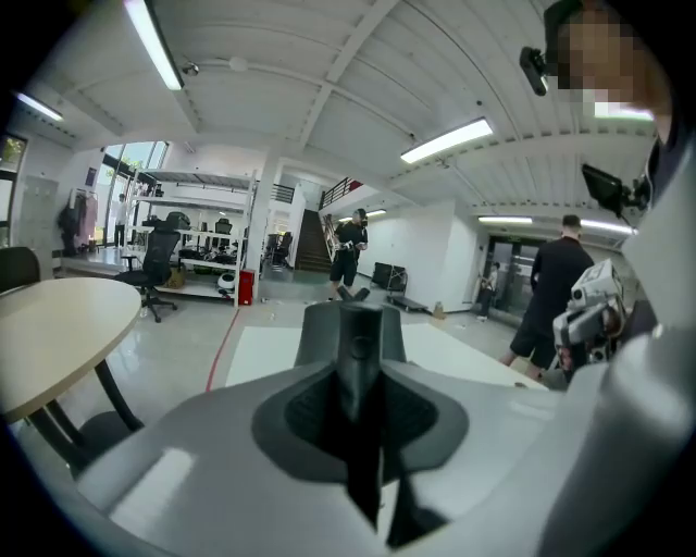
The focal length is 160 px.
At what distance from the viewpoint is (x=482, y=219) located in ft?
9.646

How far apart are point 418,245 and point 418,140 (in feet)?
8.327

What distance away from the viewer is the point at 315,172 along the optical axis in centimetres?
687.7

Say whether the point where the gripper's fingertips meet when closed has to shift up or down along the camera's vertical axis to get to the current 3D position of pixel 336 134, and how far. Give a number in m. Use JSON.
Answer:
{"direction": "up", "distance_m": 2.287}

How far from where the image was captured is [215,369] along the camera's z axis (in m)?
0.991

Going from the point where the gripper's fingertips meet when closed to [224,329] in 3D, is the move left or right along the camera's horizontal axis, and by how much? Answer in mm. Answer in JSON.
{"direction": "left", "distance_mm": 1442}

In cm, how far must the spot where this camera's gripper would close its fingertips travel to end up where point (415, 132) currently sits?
270.3

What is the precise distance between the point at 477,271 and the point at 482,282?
1.442ft

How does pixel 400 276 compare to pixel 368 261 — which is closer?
pixel 400 276

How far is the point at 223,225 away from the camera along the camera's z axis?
3.719 meters

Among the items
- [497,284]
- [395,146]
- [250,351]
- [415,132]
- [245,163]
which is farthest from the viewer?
[245,163]

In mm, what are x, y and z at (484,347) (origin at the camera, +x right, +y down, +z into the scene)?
(2263, 1179, 2224)

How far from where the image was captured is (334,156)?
2.668 meters

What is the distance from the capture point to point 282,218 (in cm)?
720.7

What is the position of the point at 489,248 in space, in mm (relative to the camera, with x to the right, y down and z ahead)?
(4429, -965, 4304)

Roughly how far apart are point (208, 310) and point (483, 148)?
4311 mm

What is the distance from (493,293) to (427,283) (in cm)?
216.5

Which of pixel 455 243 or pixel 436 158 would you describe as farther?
pixel 455 243

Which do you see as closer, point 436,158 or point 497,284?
point 436,158

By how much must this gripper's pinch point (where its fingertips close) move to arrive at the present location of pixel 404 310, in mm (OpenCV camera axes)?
(1165, 666, 3436)

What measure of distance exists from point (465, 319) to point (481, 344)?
57.95 inches

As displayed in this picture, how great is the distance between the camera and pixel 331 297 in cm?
292.1

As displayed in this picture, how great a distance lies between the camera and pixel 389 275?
415.7 centimetres

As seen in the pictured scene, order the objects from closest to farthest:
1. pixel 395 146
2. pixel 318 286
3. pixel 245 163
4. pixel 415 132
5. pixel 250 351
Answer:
pixel 250 351 < pixel 415 132 < pixel 395 146 < pixel 318 286 < pixel 245 163

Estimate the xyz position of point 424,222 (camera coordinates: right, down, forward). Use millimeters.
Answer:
(1844, -1423, 3829)

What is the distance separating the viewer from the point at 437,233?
3.515 meters

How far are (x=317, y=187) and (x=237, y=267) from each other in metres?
7.061
